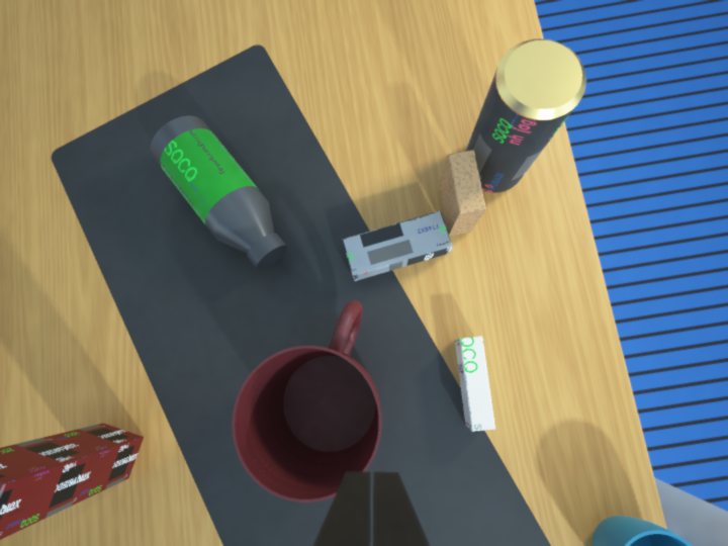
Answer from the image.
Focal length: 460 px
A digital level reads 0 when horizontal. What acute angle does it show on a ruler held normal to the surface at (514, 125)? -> 0 deg
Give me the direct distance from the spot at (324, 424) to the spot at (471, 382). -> 0.122 metres
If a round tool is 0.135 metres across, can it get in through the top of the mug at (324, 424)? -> nope
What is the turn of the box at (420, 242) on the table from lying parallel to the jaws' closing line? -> 16 deg
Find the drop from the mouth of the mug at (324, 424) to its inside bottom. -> 0.107 metres
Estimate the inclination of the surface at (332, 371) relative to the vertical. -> 90 deg
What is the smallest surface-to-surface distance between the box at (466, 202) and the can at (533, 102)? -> 0.005 metres
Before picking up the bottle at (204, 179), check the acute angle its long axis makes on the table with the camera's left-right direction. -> 51 deg
